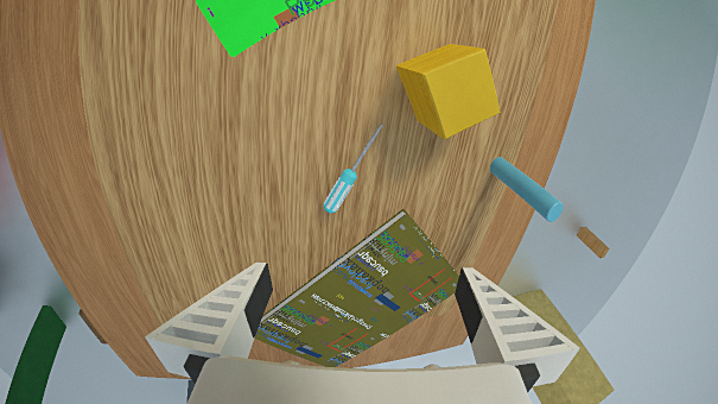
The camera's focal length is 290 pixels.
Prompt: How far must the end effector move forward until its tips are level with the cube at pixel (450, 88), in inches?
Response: ~3.6 inches

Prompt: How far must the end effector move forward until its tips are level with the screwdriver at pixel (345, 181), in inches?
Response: ~4.9 inches

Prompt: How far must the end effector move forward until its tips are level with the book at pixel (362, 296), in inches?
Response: ~6.0 inches

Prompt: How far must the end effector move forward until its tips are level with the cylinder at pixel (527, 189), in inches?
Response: ~4.7 inches

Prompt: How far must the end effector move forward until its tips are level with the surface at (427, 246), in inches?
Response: ~6.3 inches

